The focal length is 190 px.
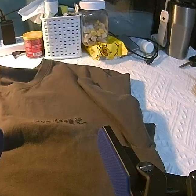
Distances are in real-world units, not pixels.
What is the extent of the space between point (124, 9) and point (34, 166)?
628 millimetres

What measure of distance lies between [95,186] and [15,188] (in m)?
0.100

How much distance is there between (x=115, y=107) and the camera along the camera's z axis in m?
0.311

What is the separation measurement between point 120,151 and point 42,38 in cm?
43.9

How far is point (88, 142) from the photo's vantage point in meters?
0.266

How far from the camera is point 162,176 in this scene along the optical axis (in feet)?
0.247

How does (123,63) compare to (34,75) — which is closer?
(34,75)

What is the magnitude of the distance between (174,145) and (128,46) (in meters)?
0.314

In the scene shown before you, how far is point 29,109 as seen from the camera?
31.3cm

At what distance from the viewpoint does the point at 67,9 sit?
0.457 metres

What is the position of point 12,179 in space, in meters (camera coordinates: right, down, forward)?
(-0.104, 0.110, 0.211)

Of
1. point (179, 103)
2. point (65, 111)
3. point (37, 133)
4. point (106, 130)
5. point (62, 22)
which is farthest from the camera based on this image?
point (62, 22)

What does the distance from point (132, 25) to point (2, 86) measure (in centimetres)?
54.1

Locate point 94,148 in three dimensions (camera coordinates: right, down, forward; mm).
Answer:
(-2, 71, 259)

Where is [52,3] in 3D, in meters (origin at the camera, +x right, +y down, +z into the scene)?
(-0.107, -0.241, 0.426)

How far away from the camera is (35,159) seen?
24.3cm

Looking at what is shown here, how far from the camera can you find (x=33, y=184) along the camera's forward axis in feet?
0.697

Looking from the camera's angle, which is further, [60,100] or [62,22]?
[62,22]

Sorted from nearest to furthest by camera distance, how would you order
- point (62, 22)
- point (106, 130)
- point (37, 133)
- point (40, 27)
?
1. point (106, 130)
2. point (37, 133)
3. point (62, 22)
4. point (40, 27)

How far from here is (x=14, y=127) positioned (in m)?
0.266

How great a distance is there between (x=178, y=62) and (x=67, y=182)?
42.1 cm

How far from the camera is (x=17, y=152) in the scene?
247 mm

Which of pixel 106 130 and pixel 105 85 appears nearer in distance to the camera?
pixel 106 130
